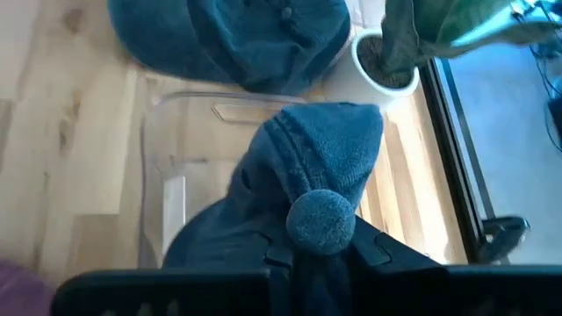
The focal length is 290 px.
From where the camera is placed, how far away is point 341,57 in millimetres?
347

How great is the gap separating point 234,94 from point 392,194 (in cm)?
23.3

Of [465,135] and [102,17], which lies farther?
[465,135]

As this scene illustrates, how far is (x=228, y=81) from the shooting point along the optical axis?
12.83 inches

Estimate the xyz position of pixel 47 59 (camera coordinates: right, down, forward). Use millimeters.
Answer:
(-228, -96, 271)

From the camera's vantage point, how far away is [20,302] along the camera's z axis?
170mm

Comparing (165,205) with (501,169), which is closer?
(165,205)

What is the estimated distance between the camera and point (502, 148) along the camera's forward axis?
6.243 feet

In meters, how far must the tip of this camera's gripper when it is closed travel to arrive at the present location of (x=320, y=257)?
0.038

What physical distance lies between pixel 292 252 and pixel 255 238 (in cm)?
1.0

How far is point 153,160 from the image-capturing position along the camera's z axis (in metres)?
0.276

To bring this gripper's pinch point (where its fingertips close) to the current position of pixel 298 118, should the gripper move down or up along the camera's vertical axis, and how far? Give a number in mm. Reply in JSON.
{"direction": "up", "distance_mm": 33}

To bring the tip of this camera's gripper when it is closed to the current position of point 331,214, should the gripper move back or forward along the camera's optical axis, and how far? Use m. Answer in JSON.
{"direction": "back", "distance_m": 0.036}

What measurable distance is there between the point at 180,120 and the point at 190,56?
0.070 metres

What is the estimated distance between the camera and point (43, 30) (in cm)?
27.8

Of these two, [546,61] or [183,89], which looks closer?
[183,89]

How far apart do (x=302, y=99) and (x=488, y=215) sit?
178.0 cm

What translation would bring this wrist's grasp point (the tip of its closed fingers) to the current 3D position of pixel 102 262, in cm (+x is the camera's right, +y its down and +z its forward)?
(-16.1, 6.8, 12.4)

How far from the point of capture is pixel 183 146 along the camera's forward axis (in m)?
0.291

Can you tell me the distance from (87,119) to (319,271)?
28.3 cm

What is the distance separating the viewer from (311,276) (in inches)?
2.78

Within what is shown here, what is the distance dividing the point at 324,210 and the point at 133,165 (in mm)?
247

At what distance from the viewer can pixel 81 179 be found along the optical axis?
0.813 feet

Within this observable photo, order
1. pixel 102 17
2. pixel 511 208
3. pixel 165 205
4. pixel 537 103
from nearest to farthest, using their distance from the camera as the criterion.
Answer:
pixel 165 205, pixel 102 17, pixel 511 208, pixel 537 103

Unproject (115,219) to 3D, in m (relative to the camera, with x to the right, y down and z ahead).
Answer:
(-0.148, 0.054, 0.247)

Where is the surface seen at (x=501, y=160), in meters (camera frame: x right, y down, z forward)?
(1.445, 0.013, 1.863)

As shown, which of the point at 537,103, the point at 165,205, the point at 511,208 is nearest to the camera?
the point at 165,205
